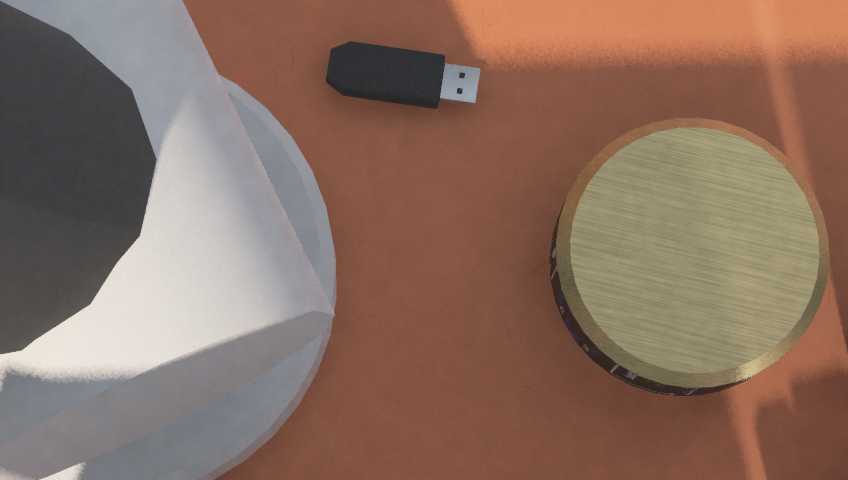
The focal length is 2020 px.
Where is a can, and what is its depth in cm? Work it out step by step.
Position in the image: (689, 257)
Edge pixels: (569, 329), (806, 181)
Size in the image = sqrt((806 - 569)**2 + (329 - 181)**2) = 279 px
Real size ~ 8.7 cm
Depth = focal length * real size / size in the image = 2020 * 8.7 / 279 = 63.0 cm
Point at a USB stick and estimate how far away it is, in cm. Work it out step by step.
Position in the image: (400, 76)
Edge pixels: (328, 65), (477, 87)
Size in the image = sqrt((477 - 328)**2 + (87 - 65)**2) = 151 px
Real size ~ 4.9 cm
Depth = focal length * real size / size in the image = 2020 * 4.9 / 151 = 65.5 cm
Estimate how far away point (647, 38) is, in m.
0.671
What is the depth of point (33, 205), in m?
0.403
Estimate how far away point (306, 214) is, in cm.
62.3
